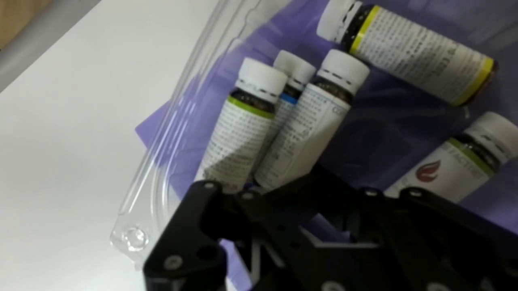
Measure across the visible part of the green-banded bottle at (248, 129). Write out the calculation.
True size ≈ 2.3 cm
Edge pixels: (218, 117), (265, 136)
Apparent size = √((265 − 218)² + (136 − 117)²) = 51 px
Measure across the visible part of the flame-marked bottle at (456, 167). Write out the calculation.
True size ≈ 2.3 cm
Edge pixels: (439, 146), (474, 189)
Apparent size = √((474 − 439)² + (189 − 146)²) = 55 px
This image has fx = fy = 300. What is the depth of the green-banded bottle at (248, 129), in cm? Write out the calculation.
Depth = focal length × true size ÷ apparent size = 300 × 2.3 ÷ 51 = 13.5 cm
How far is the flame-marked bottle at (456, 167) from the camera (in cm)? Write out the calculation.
Depth = focal length × true size ÷ apparent size = 300 × 2.3 ÷ 55 = 12.5 cm
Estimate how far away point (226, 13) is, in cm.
17.6
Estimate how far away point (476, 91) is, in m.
0.125
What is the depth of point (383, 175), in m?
0.158
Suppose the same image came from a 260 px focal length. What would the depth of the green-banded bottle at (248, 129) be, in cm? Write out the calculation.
Depth = focal length × true size ÷ apparent size = 260 × 2.3 ÷ 51 = 11.7 cm
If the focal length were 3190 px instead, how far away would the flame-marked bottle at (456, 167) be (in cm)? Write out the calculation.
Depth = focal length × true size ÷ apparent size = 3190 × 2.3 ÷ 55 = 133.4 cm
